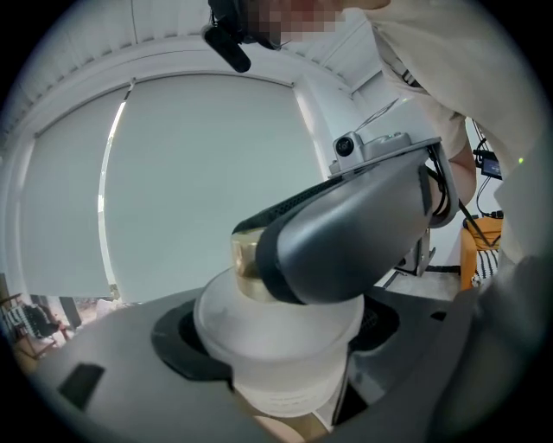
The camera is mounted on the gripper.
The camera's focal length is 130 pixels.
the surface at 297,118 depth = 116.1 cm.
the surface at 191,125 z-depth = 74.1 cm.
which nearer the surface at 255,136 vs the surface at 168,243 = The surface at 168,243.
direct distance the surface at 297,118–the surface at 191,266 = 161.3 cm.
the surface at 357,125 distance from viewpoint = 131.9 cm.
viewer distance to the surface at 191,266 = 68.1 cm.
